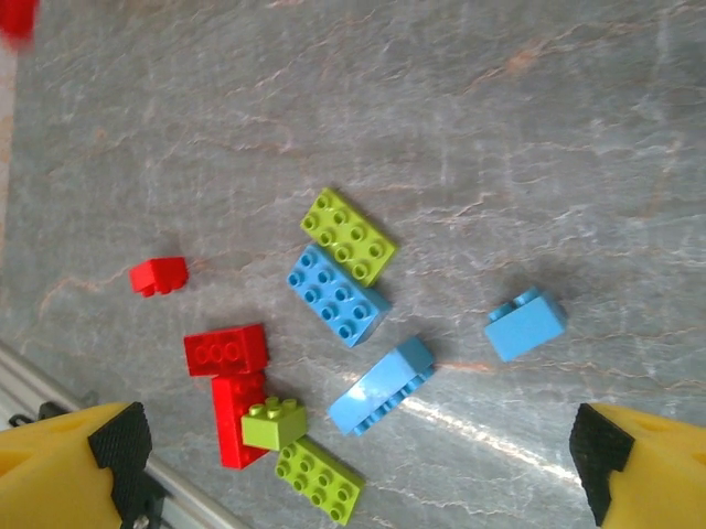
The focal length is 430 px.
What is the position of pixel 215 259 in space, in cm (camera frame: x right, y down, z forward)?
(-11.2, -0.1, 34.1)

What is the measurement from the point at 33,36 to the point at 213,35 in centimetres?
27.4

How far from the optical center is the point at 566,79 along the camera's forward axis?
21.6 centimetres

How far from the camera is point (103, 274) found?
417mm

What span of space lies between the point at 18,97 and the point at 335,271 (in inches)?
18.34

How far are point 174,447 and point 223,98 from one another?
0.980 feet

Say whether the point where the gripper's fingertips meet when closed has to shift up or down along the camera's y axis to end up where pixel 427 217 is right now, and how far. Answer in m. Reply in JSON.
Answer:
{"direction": "up", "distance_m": 0.061}

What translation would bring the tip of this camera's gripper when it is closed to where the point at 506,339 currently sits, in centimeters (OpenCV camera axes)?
(7.1, 0.3, 11.2)

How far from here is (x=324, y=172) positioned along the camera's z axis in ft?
0.945

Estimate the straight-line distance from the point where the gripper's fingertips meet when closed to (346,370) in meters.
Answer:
0.197

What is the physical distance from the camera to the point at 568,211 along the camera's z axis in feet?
0.717

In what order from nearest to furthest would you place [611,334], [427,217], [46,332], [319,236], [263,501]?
[611,334] → [427,217] → [319,236] → [263,501] → [46,332]

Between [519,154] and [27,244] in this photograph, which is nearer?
[519,154]

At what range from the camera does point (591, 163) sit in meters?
0.212

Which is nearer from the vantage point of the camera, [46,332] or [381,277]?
[381,277]

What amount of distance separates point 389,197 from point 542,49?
11.3 centimetres

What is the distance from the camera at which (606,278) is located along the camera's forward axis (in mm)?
212

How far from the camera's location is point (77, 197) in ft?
1.417

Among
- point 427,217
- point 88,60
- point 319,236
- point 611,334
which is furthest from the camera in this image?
point 88,60

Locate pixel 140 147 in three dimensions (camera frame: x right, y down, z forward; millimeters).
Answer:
(-192, -101, 380)

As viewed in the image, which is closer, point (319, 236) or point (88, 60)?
point (319, 236)

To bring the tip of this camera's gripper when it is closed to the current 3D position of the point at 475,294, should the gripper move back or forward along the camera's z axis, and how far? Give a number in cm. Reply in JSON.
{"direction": "forward", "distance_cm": 15.0}

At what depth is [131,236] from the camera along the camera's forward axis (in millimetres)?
392

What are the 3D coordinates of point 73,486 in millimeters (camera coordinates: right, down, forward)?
(-47, 37, 71)

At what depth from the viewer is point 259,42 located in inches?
12.20

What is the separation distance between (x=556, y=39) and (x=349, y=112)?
123 mm

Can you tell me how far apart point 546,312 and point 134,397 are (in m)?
0.375
